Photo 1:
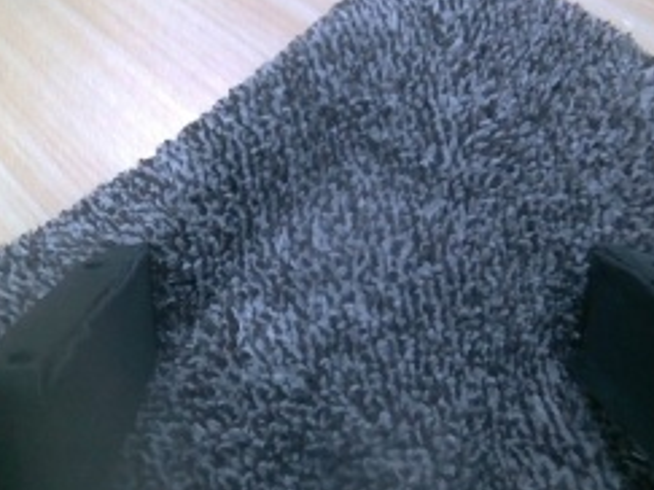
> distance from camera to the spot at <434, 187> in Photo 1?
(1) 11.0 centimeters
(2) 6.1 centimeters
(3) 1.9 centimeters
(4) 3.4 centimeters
1
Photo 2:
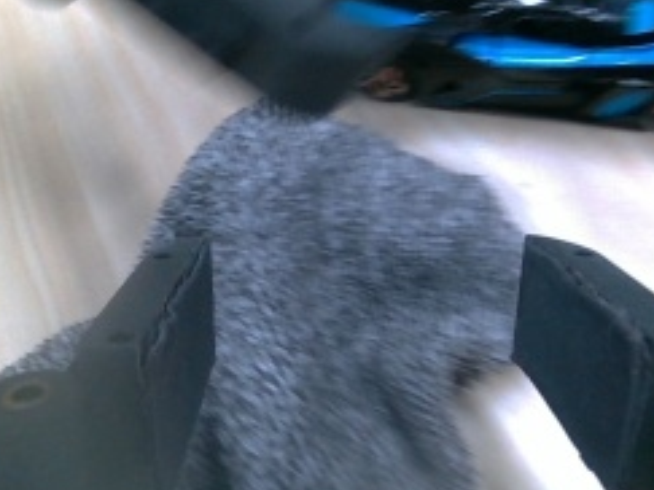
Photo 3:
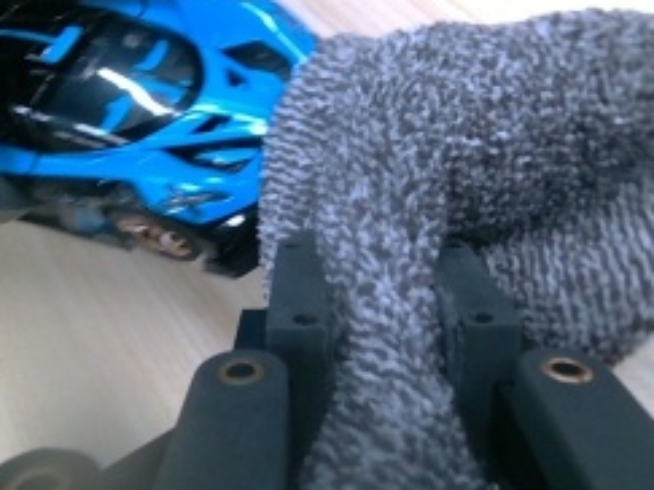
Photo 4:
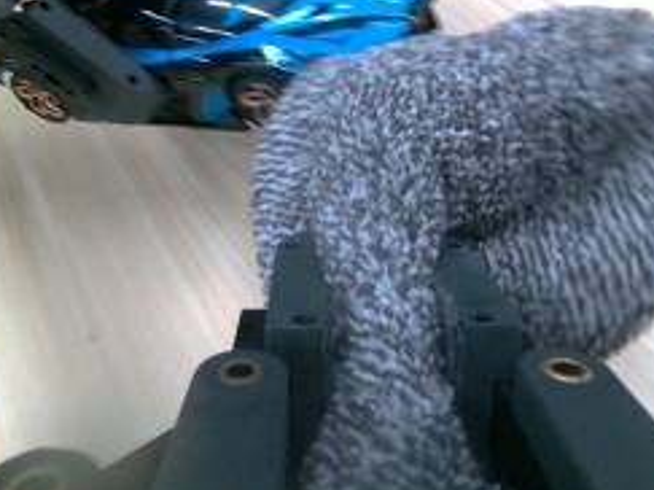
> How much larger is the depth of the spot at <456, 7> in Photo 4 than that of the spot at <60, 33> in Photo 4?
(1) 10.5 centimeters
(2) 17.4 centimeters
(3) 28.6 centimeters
1
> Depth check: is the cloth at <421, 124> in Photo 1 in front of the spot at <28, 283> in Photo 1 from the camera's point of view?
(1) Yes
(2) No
2
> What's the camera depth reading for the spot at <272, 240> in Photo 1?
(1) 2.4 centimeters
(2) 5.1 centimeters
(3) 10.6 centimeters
3
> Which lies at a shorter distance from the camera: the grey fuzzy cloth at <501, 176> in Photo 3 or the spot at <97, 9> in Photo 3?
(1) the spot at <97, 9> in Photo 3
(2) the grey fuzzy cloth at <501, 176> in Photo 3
2
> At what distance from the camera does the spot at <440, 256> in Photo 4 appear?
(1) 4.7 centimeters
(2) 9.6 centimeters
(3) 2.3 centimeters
2
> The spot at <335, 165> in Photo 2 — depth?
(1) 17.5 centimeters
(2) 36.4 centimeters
1
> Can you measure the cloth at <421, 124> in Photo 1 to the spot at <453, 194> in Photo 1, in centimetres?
1.9 centimeters.
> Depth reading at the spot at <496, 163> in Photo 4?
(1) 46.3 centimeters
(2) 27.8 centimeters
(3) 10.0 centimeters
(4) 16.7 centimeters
3
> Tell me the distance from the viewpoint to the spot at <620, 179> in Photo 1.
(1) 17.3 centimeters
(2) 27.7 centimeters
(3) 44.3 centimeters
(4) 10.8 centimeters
4
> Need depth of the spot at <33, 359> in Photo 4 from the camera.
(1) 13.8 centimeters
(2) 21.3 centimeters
2
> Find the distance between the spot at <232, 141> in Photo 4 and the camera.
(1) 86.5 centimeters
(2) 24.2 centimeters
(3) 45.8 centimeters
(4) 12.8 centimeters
2
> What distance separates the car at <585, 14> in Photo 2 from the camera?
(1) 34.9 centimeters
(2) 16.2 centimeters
2
